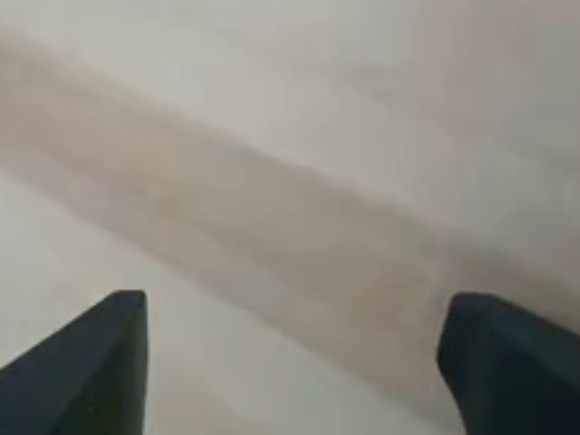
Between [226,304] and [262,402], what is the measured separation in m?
0.016

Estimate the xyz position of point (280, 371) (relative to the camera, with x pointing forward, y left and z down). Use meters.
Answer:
(0.125, 0.002, 0.023)

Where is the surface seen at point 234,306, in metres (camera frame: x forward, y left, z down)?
(0.129, 0.009, 0.014)

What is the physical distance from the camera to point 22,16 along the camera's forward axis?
15.3 cm

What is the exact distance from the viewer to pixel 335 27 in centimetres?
10.9

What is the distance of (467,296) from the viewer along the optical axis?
0.103 metres

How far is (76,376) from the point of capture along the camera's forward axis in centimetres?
7.9

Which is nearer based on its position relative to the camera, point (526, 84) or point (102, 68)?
point (526, 84)

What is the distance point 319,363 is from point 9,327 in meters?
0.084

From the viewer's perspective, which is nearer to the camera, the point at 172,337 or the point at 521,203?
the point at 521,203

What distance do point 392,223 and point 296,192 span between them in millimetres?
16

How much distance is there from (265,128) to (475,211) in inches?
1.32

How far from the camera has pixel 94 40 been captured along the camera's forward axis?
0.141 metres

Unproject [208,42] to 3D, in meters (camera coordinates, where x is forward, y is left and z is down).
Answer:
(0.124, 0.012, -0.026)

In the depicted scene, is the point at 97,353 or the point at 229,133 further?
the point at 229,133

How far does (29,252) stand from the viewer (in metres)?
0.166

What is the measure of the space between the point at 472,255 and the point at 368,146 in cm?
1.9

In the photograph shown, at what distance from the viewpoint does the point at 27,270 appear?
168 millimetres

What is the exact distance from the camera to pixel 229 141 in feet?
0.409

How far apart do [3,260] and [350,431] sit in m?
0.090

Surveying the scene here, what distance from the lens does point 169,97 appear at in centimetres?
13.2
